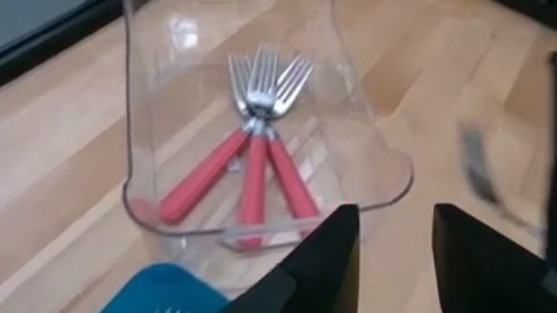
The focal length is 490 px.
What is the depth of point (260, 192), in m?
0.386
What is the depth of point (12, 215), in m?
0.345
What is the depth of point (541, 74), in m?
0.580
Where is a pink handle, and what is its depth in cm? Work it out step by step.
Location: (184, 195)
Endpoints: (162, 220), (248, 133)
Apparent size = √((248 − 162)² + (220 − 133)²) = 122 px
Real size ≈ 10.0 cm
Distance = focal length × real size / apparent size = 490 × 10.0 / 122 = 40.2 cm
